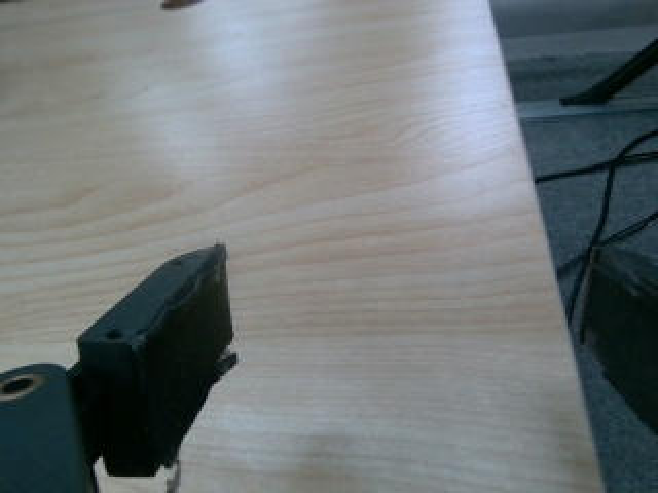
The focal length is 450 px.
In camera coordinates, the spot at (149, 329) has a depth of 0.070 m.
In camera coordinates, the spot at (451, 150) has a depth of 0.185 m.
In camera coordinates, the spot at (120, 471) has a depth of 0.072 m.
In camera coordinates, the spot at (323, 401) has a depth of 0.126 m.
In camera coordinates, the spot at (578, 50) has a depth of 1.583 m.
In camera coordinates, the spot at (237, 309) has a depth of 0.156 m.
